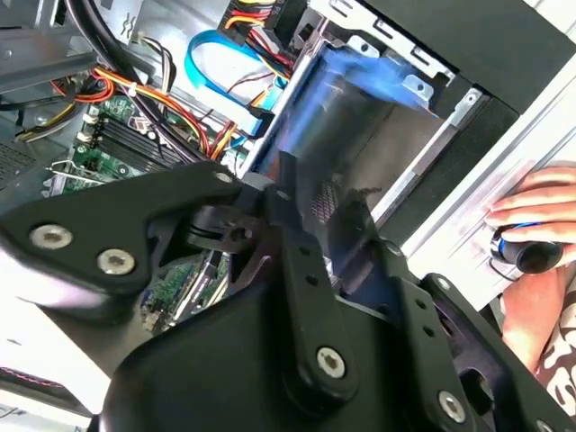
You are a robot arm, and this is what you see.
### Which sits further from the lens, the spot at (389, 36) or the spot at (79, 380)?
the spot at (389, 36)

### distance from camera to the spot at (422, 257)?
0.430m

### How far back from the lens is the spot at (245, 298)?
0.078m

